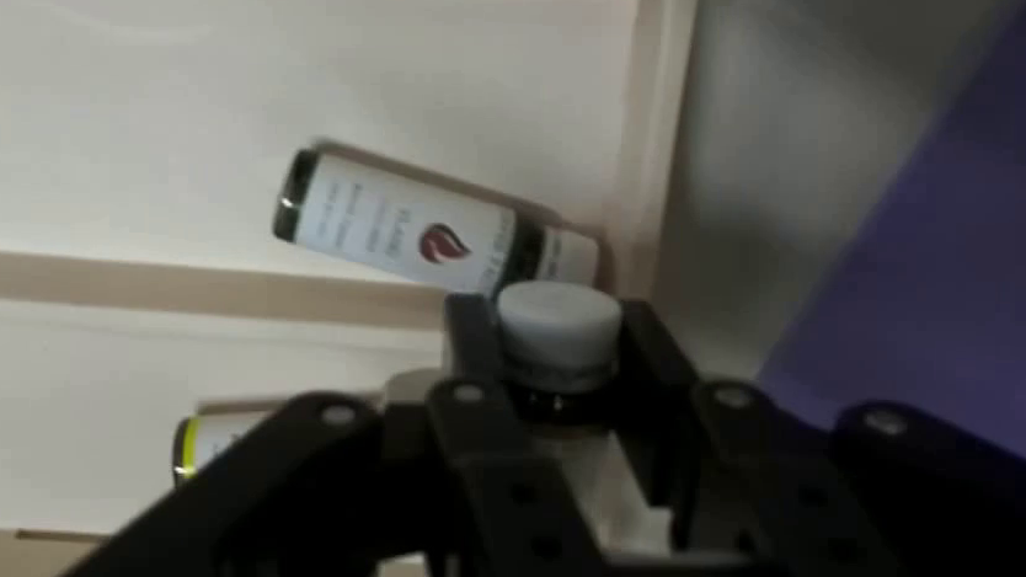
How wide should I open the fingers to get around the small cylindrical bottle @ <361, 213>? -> about 2.3 centimeters
